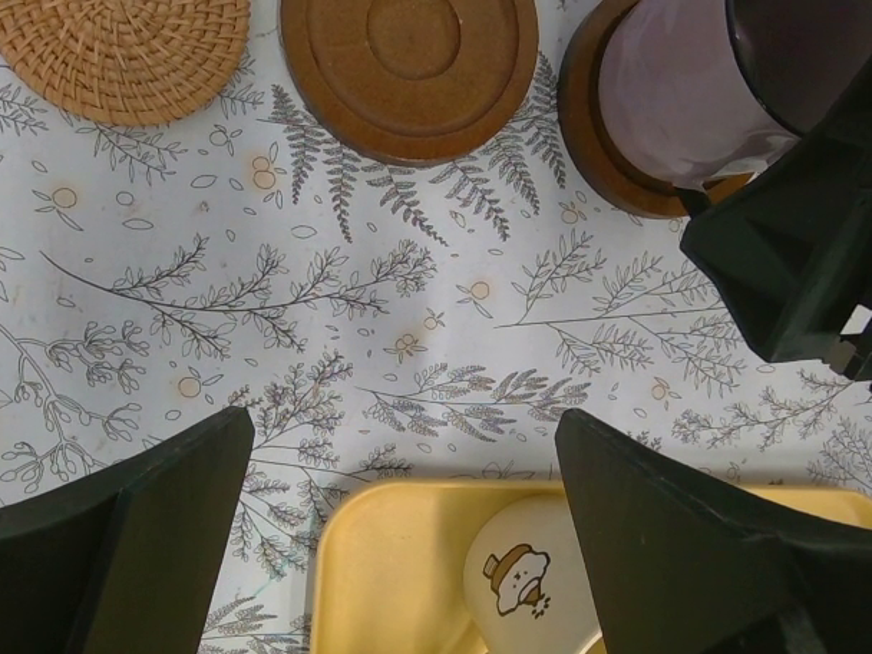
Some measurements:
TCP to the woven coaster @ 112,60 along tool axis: 142 mm
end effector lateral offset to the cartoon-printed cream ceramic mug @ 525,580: Right: 46 mm
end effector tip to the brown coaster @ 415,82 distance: 158 mm
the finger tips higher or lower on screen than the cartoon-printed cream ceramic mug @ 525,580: Higher
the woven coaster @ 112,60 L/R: Left
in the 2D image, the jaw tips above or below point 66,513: Above
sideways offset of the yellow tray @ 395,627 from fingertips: Left: 6 mm
